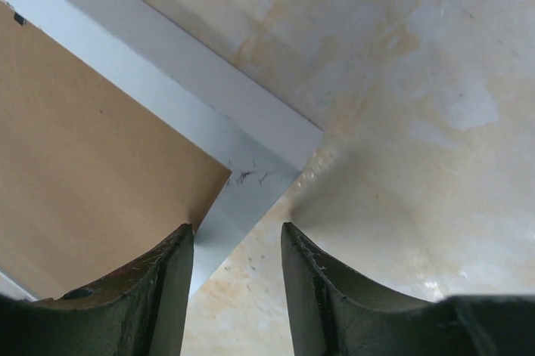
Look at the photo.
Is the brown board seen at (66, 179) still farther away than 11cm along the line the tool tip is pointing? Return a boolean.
False

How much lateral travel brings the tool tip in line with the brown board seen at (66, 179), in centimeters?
left: 11.4

